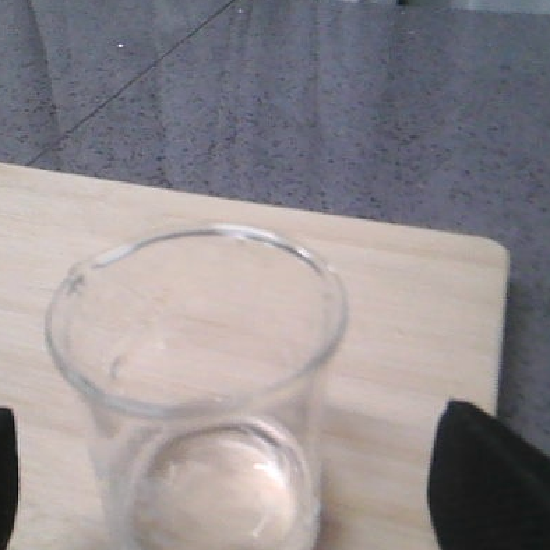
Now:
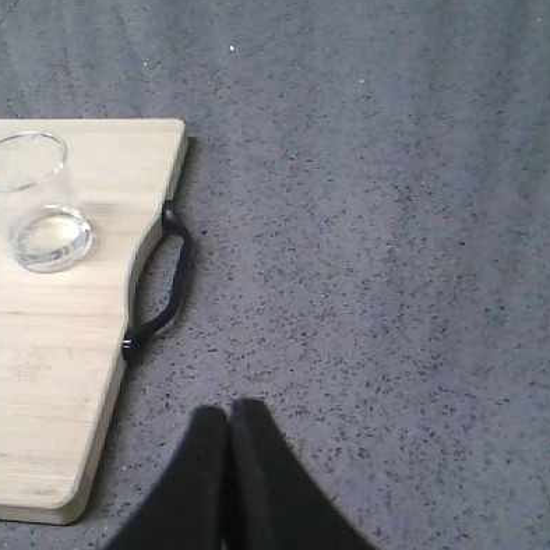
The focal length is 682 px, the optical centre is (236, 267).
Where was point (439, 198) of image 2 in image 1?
out of view
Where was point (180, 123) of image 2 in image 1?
[502, 250]
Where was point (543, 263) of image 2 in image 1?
out of view
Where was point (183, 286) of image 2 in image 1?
out of view
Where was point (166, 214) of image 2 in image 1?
hidden
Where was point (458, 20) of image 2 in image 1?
out of view
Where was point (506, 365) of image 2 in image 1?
out of view
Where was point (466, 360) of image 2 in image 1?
out of view
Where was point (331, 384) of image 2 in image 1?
out of view
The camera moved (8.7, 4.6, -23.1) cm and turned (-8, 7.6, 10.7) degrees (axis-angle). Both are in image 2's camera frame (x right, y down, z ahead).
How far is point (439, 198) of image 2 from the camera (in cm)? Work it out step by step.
In image 1: out of view, so can't triangulate
Estimated depth ≈ 40.9 cm
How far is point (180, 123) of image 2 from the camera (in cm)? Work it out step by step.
In image 1: (502, 250)
Lens distortion: small
Without the rotation = (502, 250) rotated by (8, -7.6, -10.7) degrees = (390, 117)
Disparity in x = 390 − 180 = 210 px
Pixels from centre = 390 − 236 = 154 px
Depth = (focal length × move right − pixels from centre × move ahead) ÷ disparity = (682 × 8.7 − 154 × (-23.1)) ÷ 210 = (5933.4 − (-3557.4)) ÷ 210 = 9490.8 ÷ 210 = 45.2 cm
